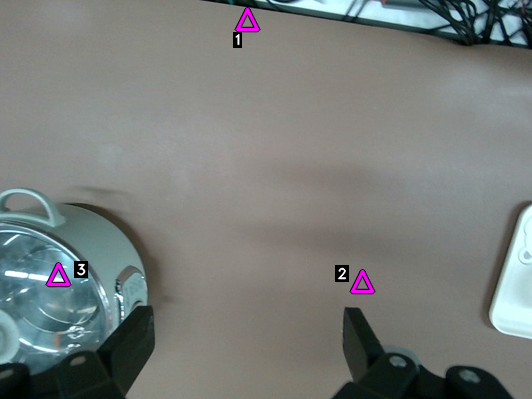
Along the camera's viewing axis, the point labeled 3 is 17.9 inches out.
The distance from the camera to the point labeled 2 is 20.4 inches.
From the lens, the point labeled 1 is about 18.4 inches away.
